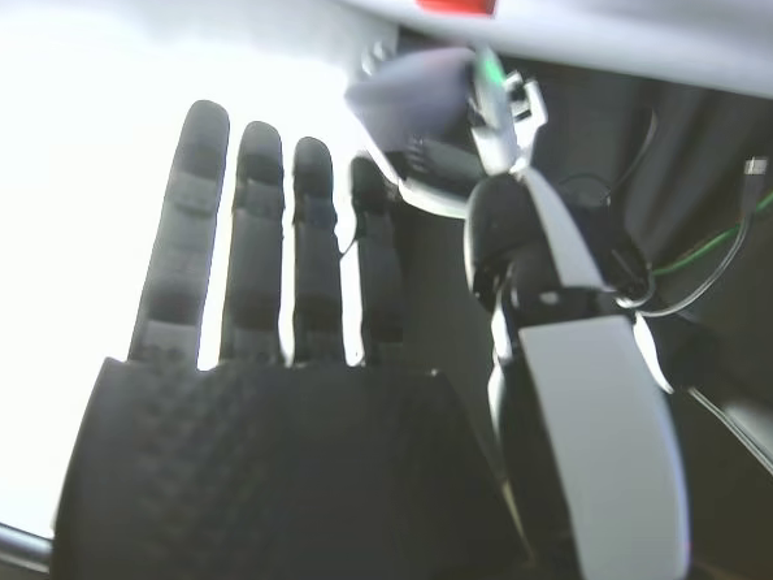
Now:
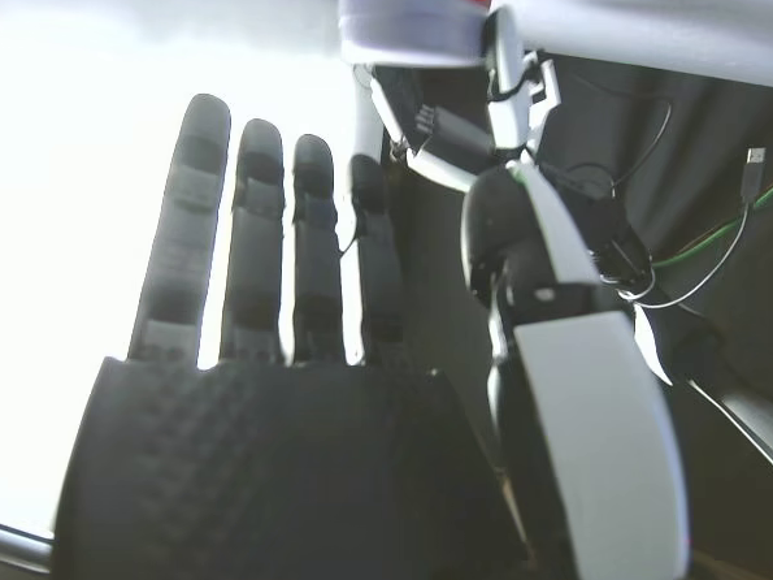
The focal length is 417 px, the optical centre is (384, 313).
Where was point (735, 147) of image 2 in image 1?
[734, 157]
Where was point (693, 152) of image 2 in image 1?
[692, 161]
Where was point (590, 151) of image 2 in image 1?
[590, 159]
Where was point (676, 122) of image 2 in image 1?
[675, 132]
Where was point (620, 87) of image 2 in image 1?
[620, 96]
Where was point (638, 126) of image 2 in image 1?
[638, 135]
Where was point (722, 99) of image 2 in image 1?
[721, 109]
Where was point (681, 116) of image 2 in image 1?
[680, 125]
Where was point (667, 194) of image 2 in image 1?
[666, 202]
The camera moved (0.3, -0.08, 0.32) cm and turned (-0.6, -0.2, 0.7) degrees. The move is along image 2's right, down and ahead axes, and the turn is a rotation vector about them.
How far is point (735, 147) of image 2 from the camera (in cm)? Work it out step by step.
Same point in image 1: (734, 157)
Lens distortion: too large to triangulate
Estimated depth ≈ 71.6 cm
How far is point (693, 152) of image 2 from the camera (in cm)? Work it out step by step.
Same point in image 1: (692, 161)
Lens distortion: too large to triangulate
Estimated depth ≈ 73.5 cm
